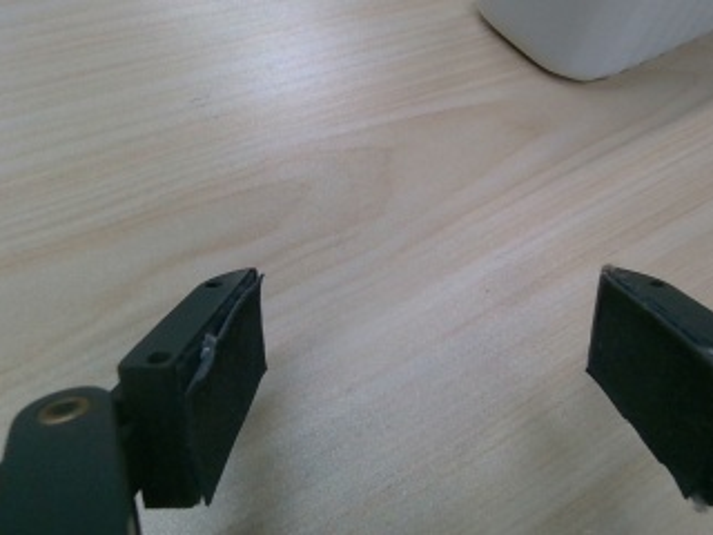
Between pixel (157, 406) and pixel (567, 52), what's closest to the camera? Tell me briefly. That would be pixel (157, 406).
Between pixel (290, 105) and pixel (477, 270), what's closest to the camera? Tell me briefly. That would be pixel (477, 270).
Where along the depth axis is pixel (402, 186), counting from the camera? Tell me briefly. Maybe 150 mm.
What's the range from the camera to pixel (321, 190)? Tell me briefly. Depth: 147 mm.
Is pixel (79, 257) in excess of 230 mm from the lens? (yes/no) no
